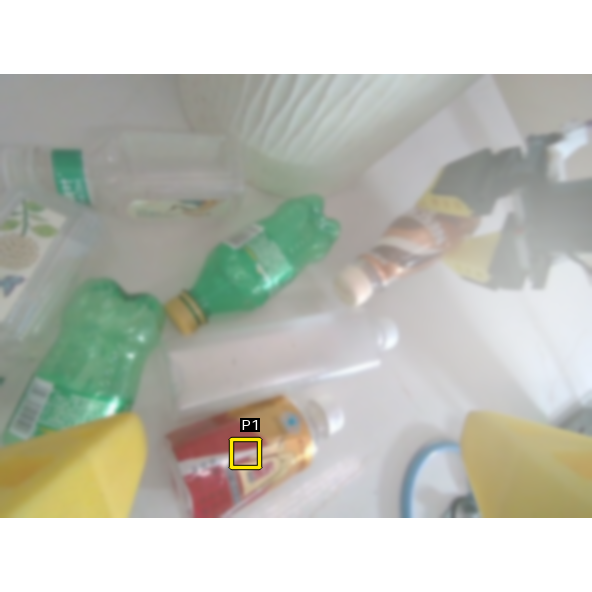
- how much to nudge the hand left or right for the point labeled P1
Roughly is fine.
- left by 4 cm
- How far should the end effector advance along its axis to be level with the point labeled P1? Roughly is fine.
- approximately 10 cm
